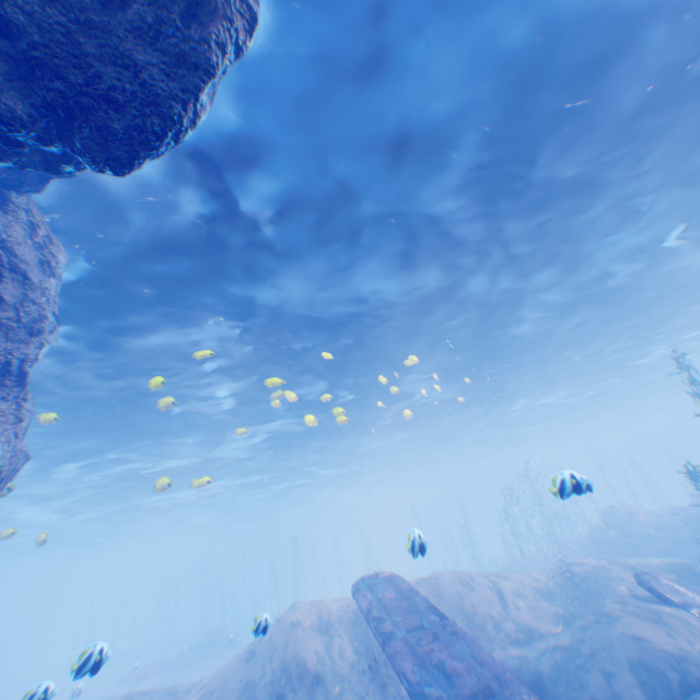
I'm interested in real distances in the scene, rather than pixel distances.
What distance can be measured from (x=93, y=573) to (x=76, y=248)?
96.8 m

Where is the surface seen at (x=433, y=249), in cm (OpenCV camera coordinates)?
(286, -342, 1196)

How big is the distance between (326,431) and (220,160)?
69.3ft

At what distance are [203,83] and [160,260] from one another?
679cm

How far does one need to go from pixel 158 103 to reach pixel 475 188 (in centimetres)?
860

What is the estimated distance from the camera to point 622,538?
20.4 meters

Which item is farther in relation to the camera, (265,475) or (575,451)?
(575,451)

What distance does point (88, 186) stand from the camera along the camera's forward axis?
25.7 feet

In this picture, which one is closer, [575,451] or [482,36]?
[482,36]

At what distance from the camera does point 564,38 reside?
7348mm

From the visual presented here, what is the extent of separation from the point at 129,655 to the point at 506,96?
195ft

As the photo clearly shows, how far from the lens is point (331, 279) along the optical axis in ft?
39.9

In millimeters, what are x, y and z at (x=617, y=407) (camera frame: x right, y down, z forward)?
(31947, 6860, 41812)

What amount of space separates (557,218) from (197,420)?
1944cm

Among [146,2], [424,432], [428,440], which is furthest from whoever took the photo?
[428,440]

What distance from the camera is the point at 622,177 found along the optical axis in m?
11.0

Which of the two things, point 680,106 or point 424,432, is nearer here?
point 680,106

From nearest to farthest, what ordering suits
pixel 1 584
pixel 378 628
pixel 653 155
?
pixel 378 628 → pixel 653 155 → pixel 1 584

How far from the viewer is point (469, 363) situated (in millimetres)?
21031

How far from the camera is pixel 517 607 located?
37.5ft

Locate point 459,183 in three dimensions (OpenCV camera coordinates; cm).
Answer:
(310, -470, 987)

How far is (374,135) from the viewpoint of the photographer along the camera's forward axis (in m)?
8.22

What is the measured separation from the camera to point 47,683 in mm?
6414
